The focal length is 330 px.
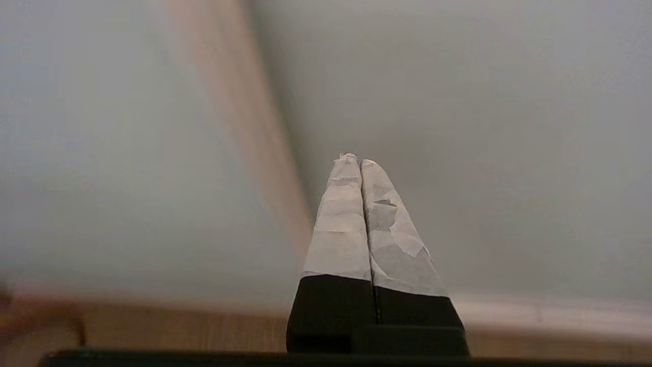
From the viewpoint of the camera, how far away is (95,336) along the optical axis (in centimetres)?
83.5

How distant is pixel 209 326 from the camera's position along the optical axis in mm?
833

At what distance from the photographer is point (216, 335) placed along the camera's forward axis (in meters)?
0.821

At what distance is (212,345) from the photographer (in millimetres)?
801
